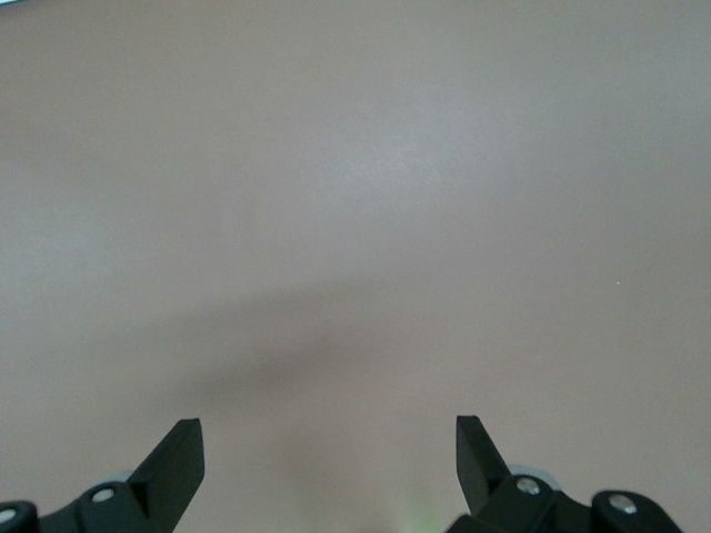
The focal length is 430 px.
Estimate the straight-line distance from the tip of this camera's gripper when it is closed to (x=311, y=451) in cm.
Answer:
57.2

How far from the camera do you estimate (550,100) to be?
618mm

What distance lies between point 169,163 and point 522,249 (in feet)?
1.762

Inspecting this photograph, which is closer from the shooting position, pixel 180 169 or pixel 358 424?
pixel 180 169

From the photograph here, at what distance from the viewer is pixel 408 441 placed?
68.3cm

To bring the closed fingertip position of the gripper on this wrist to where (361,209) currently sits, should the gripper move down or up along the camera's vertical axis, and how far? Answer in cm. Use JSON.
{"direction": "up", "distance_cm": 14.7}

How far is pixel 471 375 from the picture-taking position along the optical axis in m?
0.670

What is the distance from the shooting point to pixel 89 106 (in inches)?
23.99

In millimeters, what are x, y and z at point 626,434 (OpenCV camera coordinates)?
(432, 269, 687)

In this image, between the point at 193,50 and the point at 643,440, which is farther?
the point at 643,440

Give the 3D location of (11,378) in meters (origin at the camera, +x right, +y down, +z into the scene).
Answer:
(-0.536, 0.170, 0.658)

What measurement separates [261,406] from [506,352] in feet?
1.281

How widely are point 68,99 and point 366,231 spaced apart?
1.528ft

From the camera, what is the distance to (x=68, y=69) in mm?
602

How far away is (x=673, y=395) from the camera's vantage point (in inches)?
26.74

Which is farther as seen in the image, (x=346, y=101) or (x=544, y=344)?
(x=544, y=344)

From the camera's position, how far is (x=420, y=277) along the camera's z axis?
0.649 m

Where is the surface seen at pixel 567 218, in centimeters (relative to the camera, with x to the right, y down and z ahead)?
(31.2, -7.5, 64.0)

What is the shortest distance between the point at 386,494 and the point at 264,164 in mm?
554

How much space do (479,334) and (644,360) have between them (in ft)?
0.882

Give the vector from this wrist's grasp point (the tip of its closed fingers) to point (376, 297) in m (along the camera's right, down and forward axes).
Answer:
(0.037, -0.016, 0.489)

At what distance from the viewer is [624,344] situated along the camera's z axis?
2.189ft

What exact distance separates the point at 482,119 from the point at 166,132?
458 millimetres

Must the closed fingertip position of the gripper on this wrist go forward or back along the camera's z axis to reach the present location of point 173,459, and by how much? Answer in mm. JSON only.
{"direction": "back", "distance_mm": 37}

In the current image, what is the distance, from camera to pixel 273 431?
67.7 centimetres
